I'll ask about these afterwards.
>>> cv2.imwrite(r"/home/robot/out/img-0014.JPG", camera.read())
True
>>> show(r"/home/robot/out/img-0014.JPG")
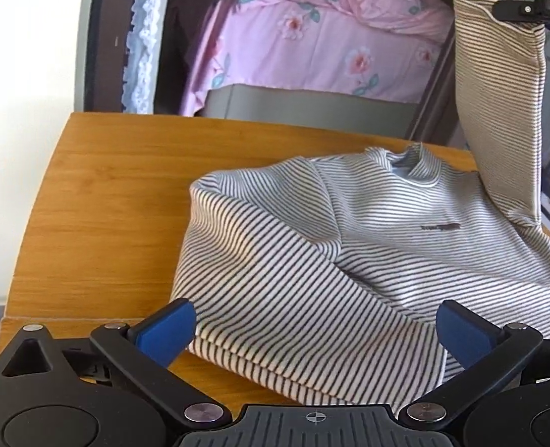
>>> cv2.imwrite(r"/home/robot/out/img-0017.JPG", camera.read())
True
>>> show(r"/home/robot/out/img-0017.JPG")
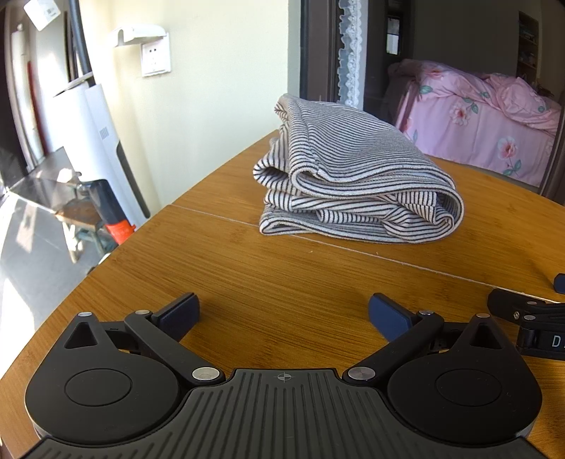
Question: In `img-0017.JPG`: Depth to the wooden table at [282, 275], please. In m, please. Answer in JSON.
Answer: {"answer_m": 0.182}

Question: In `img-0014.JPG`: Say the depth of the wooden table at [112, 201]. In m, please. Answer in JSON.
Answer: {"answer_m": 0.283}

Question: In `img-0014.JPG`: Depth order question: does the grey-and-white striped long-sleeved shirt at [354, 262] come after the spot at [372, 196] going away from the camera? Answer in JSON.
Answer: {"answer": false}

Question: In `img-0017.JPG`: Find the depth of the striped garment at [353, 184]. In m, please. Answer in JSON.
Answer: {"answer_m": 0.188}

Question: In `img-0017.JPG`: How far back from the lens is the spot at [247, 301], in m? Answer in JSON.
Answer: {"answer_m": 0.165}

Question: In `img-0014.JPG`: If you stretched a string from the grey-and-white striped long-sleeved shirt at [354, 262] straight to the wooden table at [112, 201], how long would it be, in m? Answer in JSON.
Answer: {"answer_m": 0.192}

